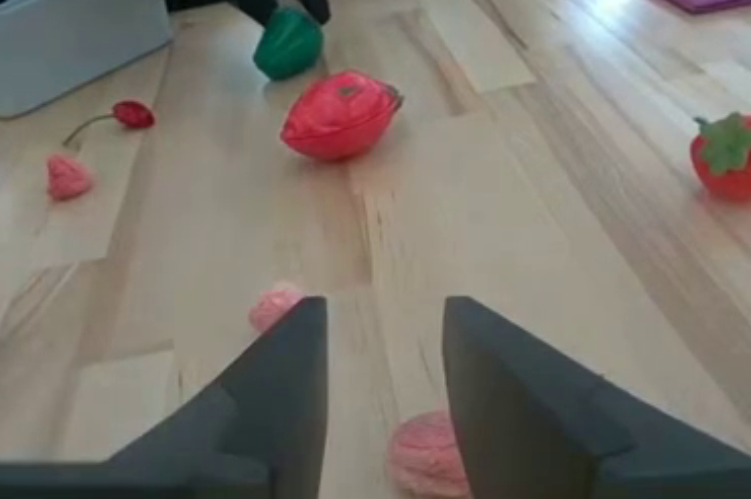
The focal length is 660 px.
the red strawberry seen at <735, 149> left or right of hand ... right
the red strawberry seen at <735, 149> along-axis distance ahead of gripper ... 0.18 meters
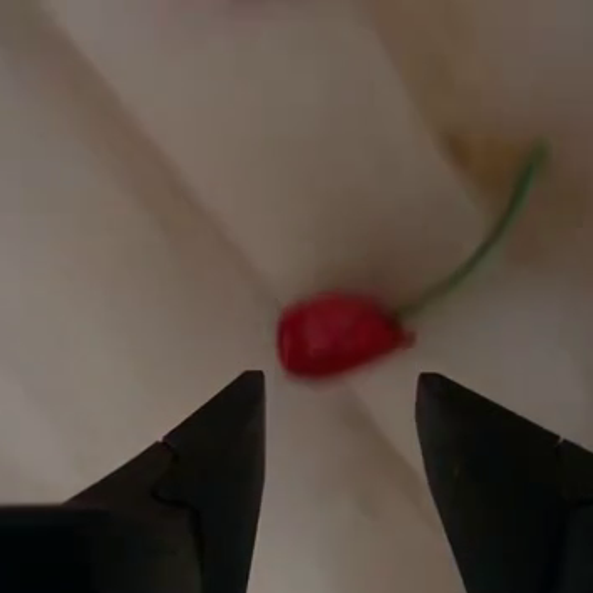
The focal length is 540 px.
the green stem left or right of hand ... right
the green stem along-axis distance ahead of gripper ... 0.02 meters
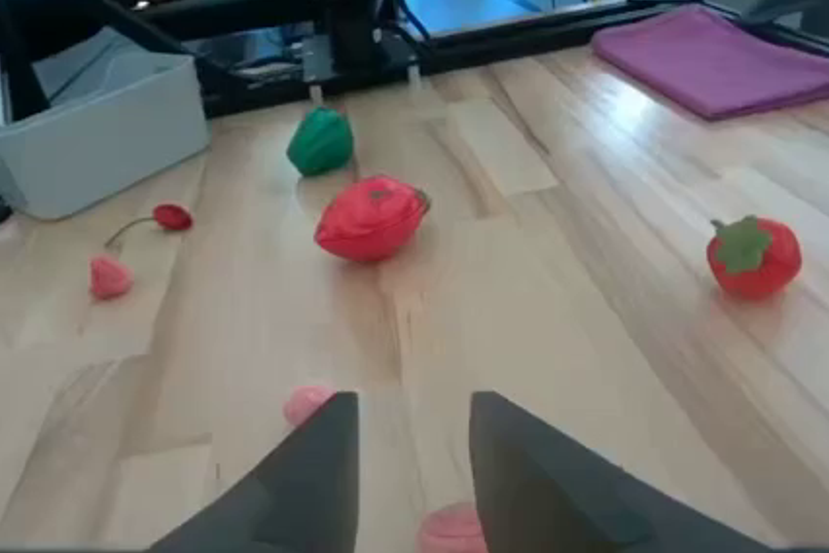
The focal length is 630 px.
the red strawberry seen at <754, 248> left or right of hand ... right
the red strawberry seen at <754, 248> along-axis distance ahead of gripper ... 0.18 meters
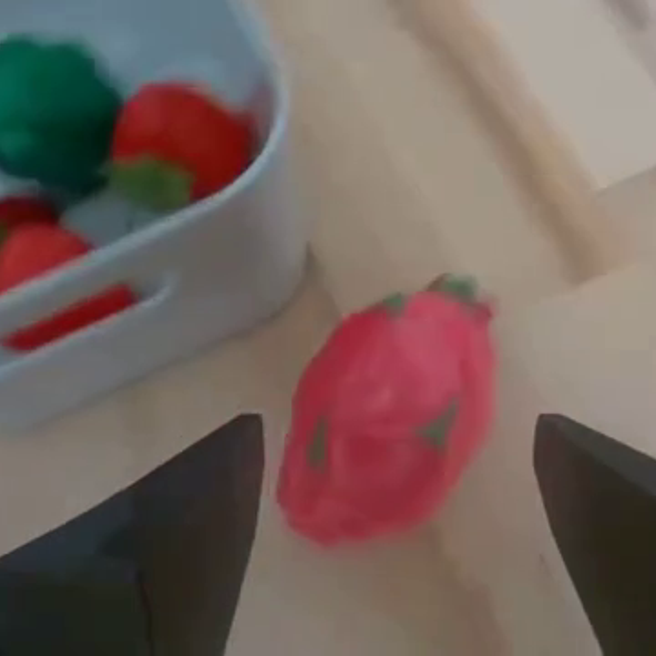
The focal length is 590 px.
the red strawberry seen at <181, 152> left or right of hand ... left
the green toy vegetable along-axis distance ahead of gripper ... 0.08 meters
